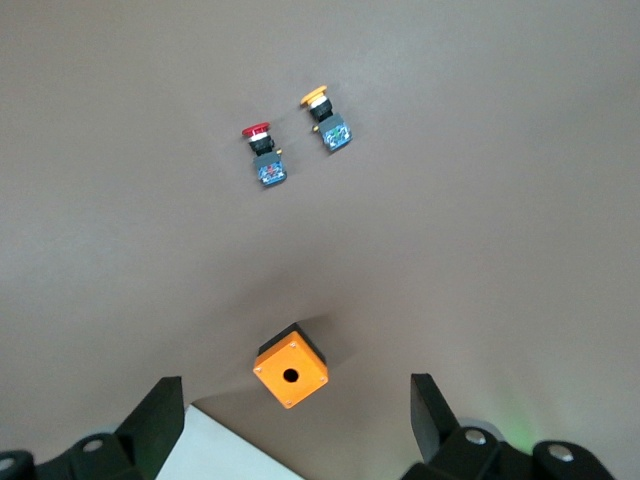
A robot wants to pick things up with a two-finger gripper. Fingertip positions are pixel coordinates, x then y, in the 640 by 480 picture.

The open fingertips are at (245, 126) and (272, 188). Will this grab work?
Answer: Yes

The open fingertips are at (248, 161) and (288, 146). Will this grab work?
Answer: Yes

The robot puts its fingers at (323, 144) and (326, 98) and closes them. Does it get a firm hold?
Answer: No

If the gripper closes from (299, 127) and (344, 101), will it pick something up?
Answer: Yes

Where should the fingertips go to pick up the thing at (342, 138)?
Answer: [[306, 132], [344, 110]]

